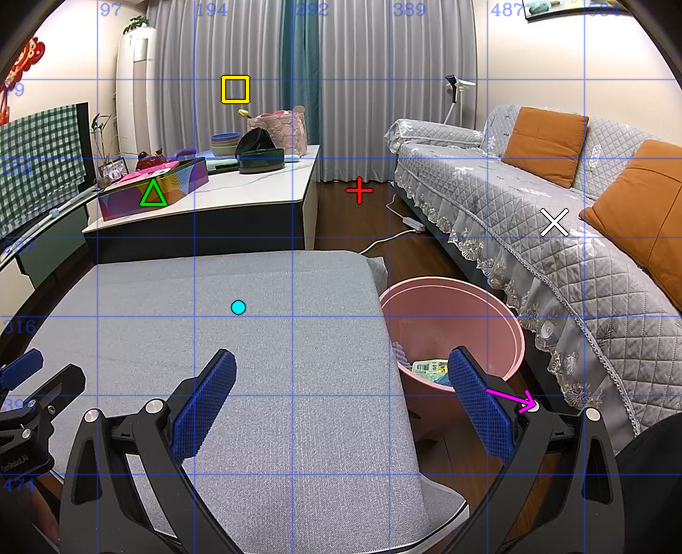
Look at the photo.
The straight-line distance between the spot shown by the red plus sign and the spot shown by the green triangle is 1762mm.
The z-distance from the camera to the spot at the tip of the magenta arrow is 61mm.
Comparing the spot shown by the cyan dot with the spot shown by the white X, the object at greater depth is the spot shown by the white X.
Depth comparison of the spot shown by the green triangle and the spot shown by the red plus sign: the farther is the spot shown by the red plus sign.
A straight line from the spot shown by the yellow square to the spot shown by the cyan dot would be 2235mm long.
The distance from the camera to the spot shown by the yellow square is 1654mm.
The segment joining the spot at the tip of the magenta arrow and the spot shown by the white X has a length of 562mm.
